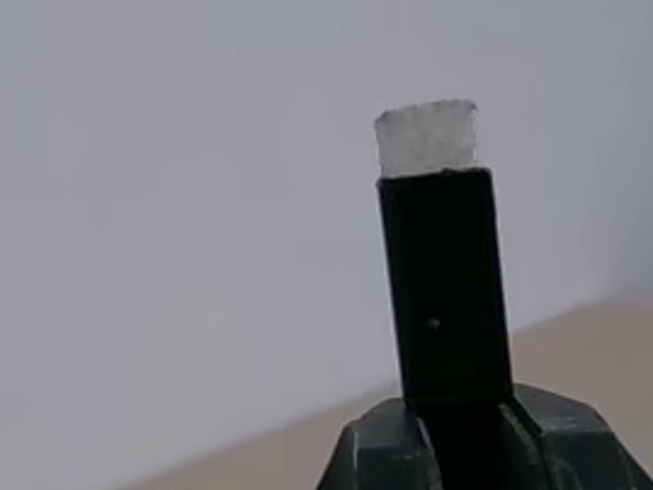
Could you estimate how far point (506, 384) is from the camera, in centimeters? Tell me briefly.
In camera coordinates, point (506, 384) has a depth of 9.5 cm.

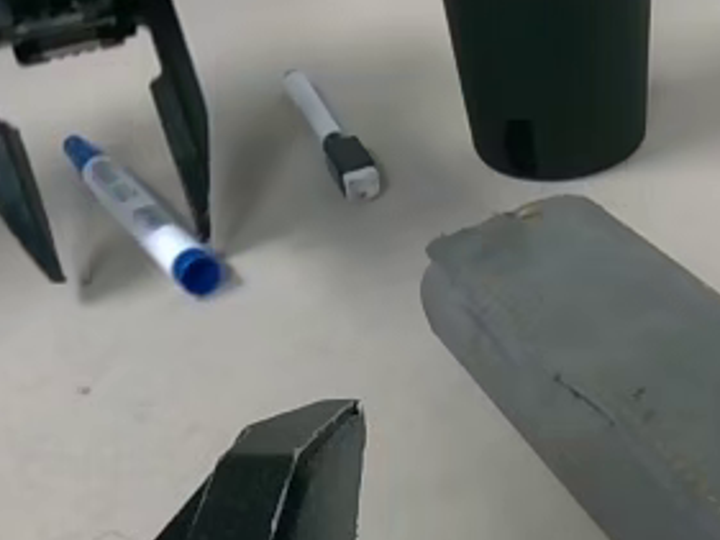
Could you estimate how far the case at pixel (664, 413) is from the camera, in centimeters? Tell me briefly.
In camera coordinates, the case at pixel (664, 413) has a depth of 18.7 cm.

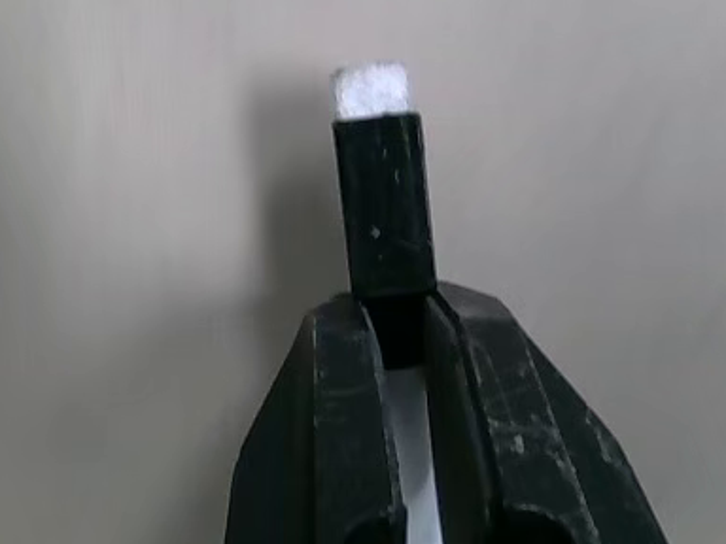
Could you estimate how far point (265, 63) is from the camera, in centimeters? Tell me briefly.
In camera coordinates, point (265, 63) has a depth of 11.4 cm.

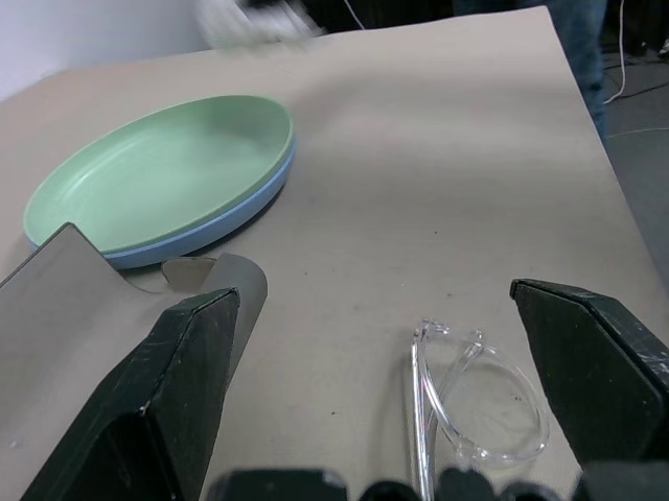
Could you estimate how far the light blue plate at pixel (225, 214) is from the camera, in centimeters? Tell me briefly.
In camera coordinates, the light blue plate at pixel (225, 214) has a depth of 24.8 cm.

